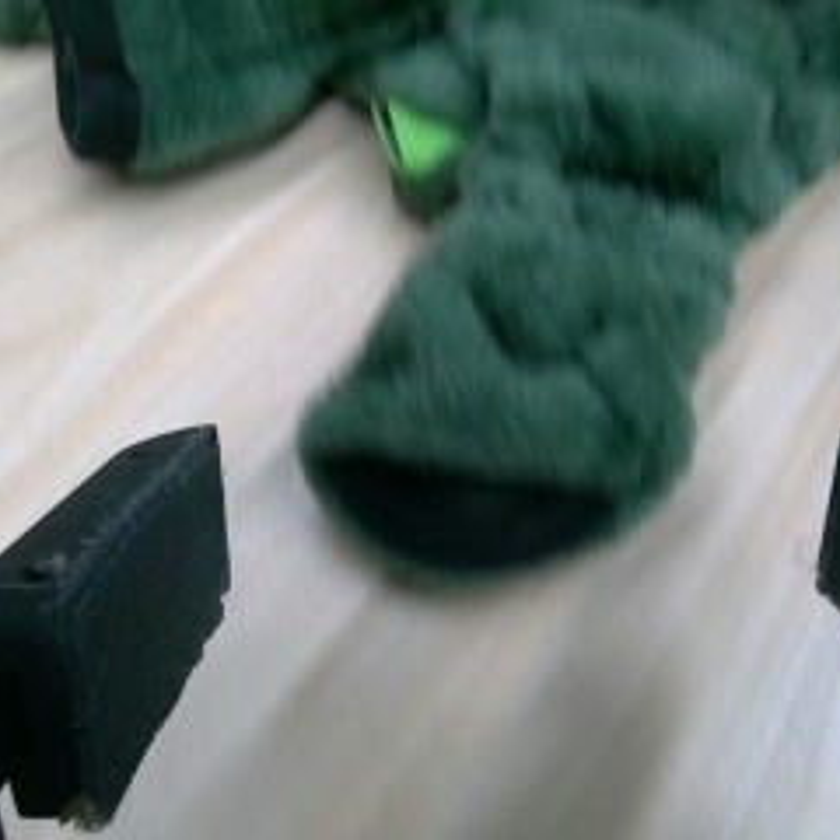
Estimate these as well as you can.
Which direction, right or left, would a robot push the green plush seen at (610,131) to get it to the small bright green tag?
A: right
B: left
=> B
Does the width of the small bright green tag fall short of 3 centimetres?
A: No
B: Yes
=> B
